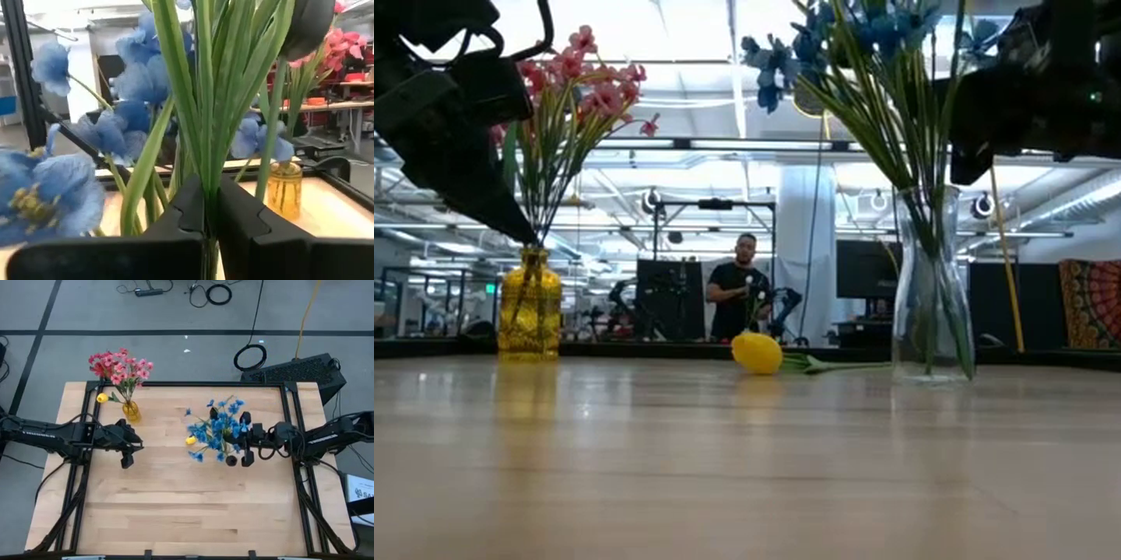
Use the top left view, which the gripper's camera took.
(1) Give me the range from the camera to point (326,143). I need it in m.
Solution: 2.20
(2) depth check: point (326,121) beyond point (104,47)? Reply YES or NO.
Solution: NO
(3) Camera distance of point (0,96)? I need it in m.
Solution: 3.59
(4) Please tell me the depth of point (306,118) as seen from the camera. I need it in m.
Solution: 3.65
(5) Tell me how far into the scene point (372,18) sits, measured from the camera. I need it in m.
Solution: 3.88
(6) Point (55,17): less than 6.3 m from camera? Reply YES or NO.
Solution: YES
